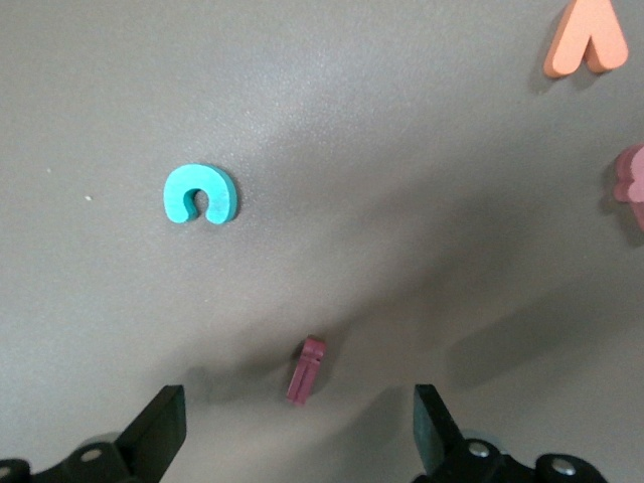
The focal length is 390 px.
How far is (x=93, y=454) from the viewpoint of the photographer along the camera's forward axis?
4.02 inches

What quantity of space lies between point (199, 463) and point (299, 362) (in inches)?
2.75

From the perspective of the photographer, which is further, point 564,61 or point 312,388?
point 312,388

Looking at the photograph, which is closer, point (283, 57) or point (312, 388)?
point (283, 57)

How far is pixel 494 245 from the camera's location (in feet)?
0.47

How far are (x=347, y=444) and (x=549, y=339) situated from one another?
9.2cm

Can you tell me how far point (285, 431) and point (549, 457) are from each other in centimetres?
10.2

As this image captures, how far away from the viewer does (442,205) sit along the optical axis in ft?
0.46

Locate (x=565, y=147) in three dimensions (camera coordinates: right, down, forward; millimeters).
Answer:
(84, -34, 135)

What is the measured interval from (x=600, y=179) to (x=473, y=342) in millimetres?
74

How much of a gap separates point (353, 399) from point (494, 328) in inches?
2.48

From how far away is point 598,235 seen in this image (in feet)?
0.46

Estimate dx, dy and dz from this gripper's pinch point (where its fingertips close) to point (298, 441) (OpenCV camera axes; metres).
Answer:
(-0.001, 0.021, 0.001)

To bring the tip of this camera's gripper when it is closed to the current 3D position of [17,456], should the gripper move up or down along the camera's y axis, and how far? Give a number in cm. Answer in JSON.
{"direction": "down", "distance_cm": 3.2}

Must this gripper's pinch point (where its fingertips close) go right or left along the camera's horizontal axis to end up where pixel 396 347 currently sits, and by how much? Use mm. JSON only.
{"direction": "right", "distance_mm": 39}

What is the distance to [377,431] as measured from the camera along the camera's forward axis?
162 millimetres

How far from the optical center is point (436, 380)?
0.16 meters

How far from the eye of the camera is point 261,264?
150 mm

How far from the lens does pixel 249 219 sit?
0.15m

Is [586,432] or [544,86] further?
[586,432]

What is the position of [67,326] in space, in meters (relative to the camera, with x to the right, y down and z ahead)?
(-0.106, 0.033, 0.160)

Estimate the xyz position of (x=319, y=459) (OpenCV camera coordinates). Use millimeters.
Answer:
(-2, 91, 166)

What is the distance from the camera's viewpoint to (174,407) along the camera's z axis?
14.0 cm

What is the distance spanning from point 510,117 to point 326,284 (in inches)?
3.48

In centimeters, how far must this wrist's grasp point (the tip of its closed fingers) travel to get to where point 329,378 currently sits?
1.6
